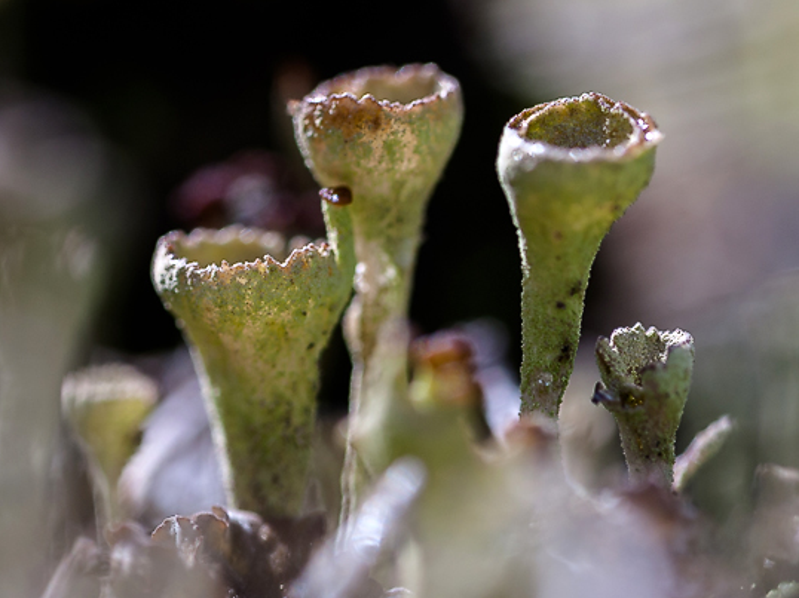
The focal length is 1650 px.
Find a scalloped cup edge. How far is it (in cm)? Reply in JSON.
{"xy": [233, 238], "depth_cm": 6.0}
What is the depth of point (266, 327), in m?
0.057
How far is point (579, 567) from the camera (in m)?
0.047
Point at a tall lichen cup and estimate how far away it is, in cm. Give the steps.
Location: (386, 205)
Opposite edges: (351, 508), (386, 69)
Apparent size = √((386 - 351)² + (508 - 69)²) = 440 px
Actual size ≈ 1.5 cm
Depth = focal length × actual size / apparent size = 1650 × 1.5 / 440 = 5.6 cm
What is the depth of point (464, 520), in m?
0.049
